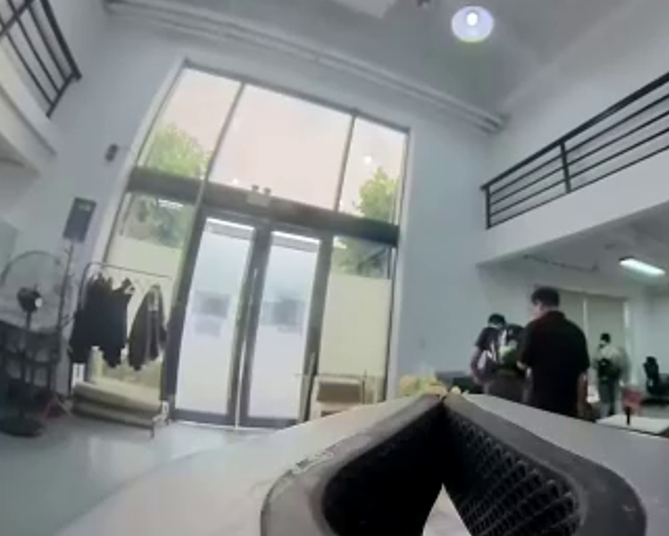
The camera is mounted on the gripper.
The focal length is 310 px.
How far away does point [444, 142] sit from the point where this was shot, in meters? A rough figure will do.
4.39 meters
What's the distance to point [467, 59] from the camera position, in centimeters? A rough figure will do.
397 centimeters
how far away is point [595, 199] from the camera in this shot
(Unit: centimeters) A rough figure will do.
235 centimeters
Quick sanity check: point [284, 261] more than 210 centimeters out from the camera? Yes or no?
yes
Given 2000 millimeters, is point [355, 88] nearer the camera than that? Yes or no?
no
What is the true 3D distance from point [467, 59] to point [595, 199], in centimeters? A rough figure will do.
312 centimeters
